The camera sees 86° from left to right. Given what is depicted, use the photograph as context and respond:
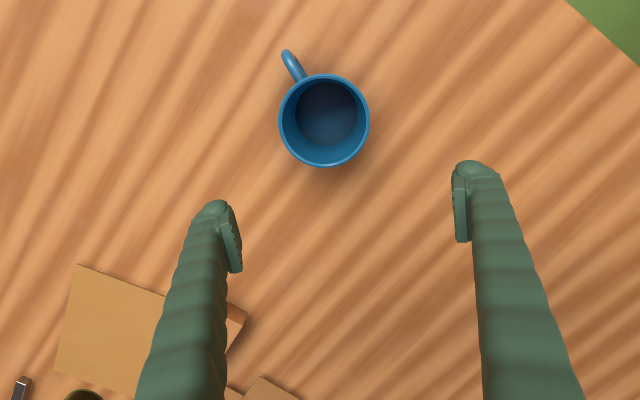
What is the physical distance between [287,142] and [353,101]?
0.126m

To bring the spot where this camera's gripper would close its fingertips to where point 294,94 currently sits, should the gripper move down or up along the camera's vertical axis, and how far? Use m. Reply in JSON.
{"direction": "up", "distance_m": 0.114}

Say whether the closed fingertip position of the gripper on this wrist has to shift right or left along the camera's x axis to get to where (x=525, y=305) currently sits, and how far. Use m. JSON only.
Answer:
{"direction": "right", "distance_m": 0.041}

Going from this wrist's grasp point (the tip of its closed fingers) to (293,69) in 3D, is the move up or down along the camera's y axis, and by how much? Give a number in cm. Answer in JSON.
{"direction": "up", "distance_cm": 13.2}

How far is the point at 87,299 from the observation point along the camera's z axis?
53.4 cm

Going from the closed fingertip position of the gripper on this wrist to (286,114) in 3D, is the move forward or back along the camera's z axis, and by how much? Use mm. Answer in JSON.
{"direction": "forward", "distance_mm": 129}

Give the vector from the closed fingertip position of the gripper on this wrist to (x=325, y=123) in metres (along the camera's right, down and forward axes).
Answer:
(-0.008, -0.102, 0.201)

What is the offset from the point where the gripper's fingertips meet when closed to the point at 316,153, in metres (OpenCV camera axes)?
(-0.018, -0.059, 0.161)

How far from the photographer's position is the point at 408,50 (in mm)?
410

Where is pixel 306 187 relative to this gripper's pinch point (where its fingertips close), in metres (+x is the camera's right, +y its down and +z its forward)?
(-0.033, -0.023, 0.235)

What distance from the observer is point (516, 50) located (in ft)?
1.330

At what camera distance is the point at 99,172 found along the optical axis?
1.554 ft

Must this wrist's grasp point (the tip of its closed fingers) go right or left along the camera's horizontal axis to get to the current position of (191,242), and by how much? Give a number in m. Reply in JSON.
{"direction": "left", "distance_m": 0.082}

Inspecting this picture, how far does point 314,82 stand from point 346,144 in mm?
78

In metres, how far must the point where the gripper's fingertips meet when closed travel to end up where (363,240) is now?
0.265

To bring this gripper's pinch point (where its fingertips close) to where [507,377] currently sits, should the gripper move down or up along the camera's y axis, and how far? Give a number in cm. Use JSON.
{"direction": "down", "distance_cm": 3.1}

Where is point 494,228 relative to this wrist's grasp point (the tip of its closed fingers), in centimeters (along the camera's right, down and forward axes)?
(5.4, 0.5, -9.6)

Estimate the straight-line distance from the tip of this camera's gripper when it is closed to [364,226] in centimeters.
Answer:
25.5

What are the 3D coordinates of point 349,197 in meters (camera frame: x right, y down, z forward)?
(0.040, -0.003, 0.470)

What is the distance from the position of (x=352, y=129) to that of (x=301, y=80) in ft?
0.416
